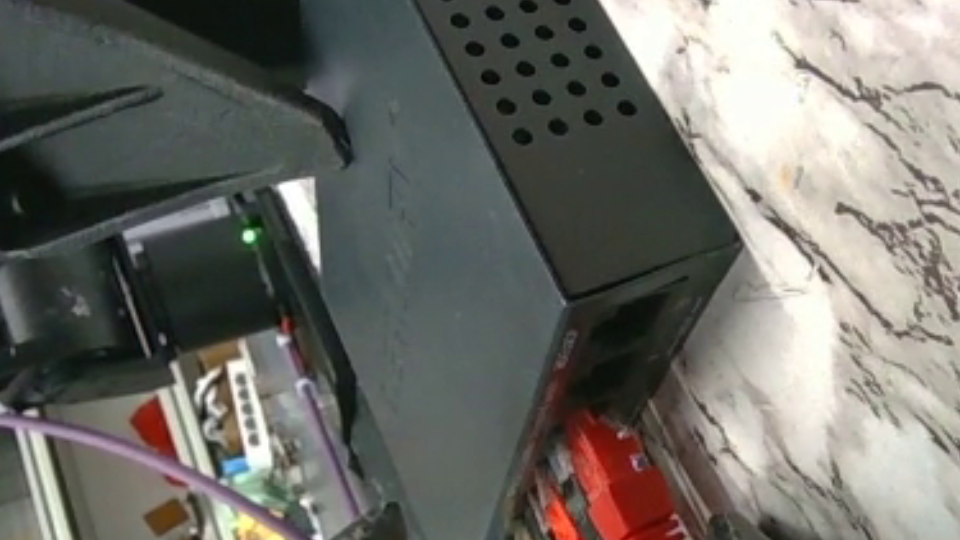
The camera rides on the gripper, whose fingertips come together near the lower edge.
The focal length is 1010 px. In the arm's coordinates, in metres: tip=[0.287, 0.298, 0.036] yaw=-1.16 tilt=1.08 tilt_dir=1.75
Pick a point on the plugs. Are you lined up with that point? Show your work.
Plugs: at (625, 497)
Where the gripper would land if it went straight down: (606, 512)
Error right in the image ≈ 0.002 m
Error up in the image ≈ 0.005 m
Image right, in the arm's axes = (cos(yaw), sin(yaw)) = (cos(-1.16), sin(-1.16)) = (0.399, -0.917)
Image up, in the arm's axes = (-sin(yaw), cos(yaw)) = (0.917, 0.399)
Move = error right × image right + error up × image up = 0.002 × (0.399, -0.917) + 0.005 × (0.917, 0.399) = (0.005, 0.000) m
Goal = tip + move = (0.287, 0.298) + (0.005, 0.000) = (0.292, 0.298) m
Length of the move = √(0.005² + 0.000²) = 0.005 m
Lined up (within 0.02 m)? 0.005 < 0.02, so yes
